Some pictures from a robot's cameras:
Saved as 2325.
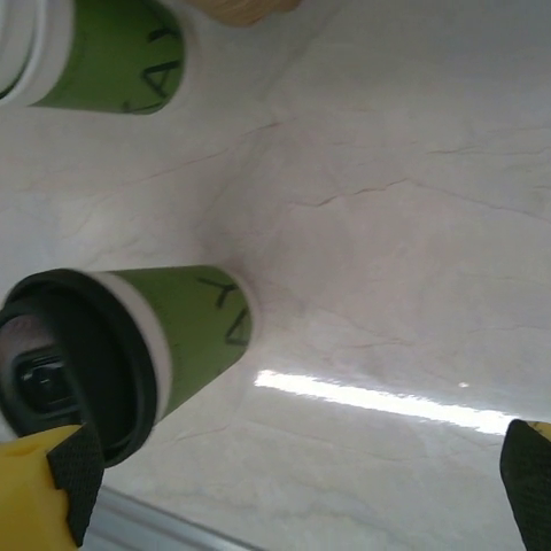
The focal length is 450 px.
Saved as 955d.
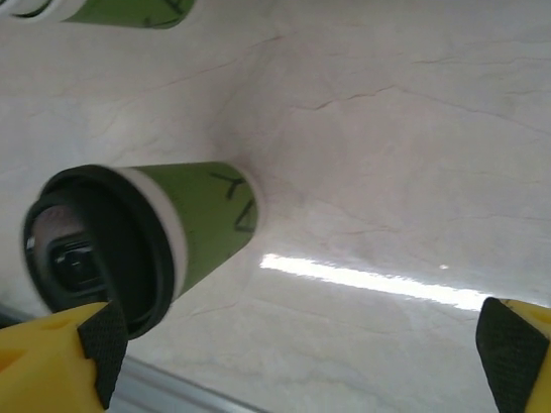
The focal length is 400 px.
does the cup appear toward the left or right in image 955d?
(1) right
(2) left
2

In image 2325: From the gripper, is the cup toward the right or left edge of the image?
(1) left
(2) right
1

